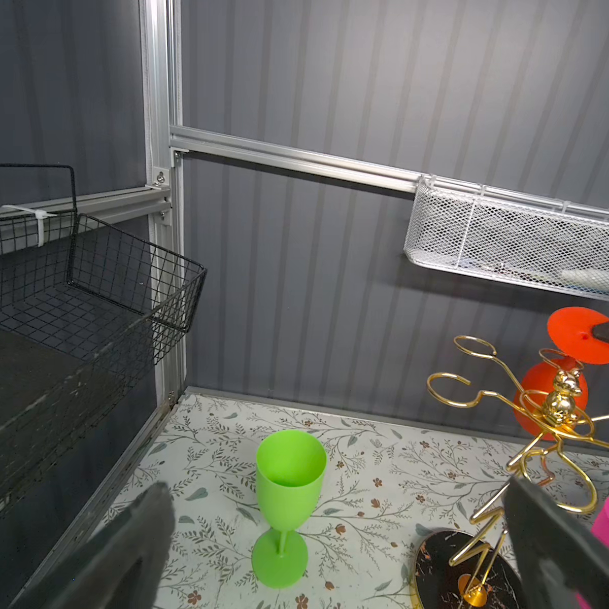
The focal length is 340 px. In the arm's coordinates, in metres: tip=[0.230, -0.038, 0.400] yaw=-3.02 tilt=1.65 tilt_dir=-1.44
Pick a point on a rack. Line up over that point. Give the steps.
Rack: pixel (40, 360)
Going straight down, the gripper lands: below the image
Error right in the image ≈ -0.232 m
Error up in the image ≈ 0.179 m
Image right, in the arm's axes = (cos(yaw), sin(yaw)) = (cos(-3.02), sin(-3.02)) = (-0.993, -0.121)
Image up, in the arm's axes = (-sin(yaw), cos(yaw)) = (0.121, -0.993)
Move = error right × image right + error up × image up = -0.232 × (-0.993, -0.121) + 0.179 × (0.121, -0.993) = (0.252, -0.150) m
Goal = tip + move = (0.230, -0.038) + (0.252, -0.150) = (0.482, -0.188) m
Distance to move = √(0.252² + (-0.150)²) = 0.293 m
Lined up before the move (within 0.02 m)? 0.293 ≥ 0.02, so no
